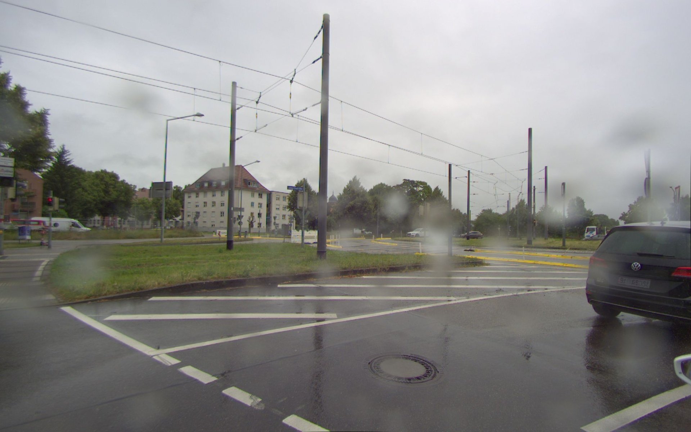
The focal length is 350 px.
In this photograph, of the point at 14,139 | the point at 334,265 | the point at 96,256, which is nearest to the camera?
the point at 334,265

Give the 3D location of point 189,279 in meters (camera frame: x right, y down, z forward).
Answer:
(-3.18, 1.17, 7.08)

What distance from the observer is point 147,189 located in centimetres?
2899

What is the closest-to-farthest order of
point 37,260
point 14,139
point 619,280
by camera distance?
point 619,280, point 37,260, point 14,139

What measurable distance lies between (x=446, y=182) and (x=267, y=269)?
8251 millimetres

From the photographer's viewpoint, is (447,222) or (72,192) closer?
(447,222)

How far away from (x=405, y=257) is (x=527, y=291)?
15.1 ft

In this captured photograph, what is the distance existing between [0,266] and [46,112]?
62.7 feet

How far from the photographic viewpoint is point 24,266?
10392 millimetres

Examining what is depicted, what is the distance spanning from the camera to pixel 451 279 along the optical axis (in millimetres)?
9011

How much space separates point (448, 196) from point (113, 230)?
35.7 meters

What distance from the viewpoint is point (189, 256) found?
45.9 feet

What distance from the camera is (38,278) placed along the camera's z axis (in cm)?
843

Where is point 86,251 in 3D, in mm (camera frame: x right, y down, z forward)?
(-10721, 1286, 14532)

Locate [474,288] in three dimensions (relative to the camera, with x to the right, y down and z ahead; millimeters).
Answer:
(2740, 1446, 7673)

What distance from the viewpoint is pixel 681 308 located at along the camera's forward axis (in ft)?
14.2

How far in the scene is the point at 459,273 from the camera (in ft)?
33.1

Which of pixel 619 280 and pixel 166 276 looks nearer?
pixel 619 280

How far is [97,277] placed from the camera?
7624mm

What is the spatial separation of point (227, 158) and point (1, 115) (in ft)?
55.2

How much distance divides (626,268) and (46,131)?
29.8 m

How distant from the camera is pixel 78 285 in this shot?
650 centimetres

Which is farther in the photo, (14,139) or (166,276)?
(14,139)
